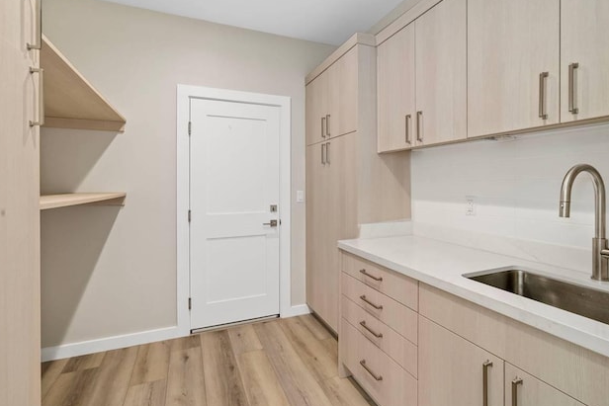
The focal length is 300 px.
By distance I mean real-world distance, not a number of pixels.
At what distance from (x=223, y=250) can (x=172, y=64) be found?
1635mm

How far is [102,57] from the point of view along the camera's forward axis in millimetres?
2322

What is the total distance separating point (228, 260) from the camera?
8.91 ft

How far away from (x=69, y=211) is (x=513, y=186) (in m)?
2.96

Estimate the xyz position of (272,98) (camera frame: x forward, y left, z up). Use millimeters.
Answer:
(2805, 301, 980)

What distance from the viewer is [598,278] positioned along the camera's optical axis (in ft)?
3.81

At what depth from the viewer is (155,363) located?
2163mm

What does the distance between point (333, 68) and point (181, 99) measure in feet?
4.22

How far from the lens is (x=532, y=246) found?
1.49 meters

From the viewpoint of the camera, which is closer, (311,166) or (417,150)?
(417,150)

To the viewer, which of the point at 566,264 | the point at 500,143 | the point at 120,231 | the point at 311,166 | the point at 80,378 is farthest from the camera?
the point at 311,166

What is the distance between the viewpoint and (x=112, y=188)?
7.71 ft

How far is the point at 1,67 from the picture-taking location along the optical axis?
74 centimetres

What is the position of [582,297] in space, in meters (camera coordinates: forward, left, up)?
(1.16, -1.09, -0.37)

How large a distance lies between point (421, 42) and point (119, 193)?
2.33 meters

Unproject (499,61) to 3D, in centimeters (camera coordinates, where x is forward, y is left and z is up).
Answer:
(132, -87, 63)

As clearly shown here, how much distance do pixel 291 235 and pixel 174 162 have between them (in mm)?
1225

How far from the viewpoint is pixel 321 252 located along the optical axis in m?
2.62

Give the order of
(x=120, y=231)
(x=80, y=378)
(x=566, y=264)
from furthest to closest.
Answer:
(x=120, y=231), (x=80, y=378), (x=566, y=264)

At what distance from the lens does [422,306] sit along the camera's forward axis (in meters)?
1.29

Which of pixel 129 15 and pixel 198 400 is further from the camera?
pixel 129 15

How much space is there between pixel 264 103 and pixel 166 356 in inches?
88.2
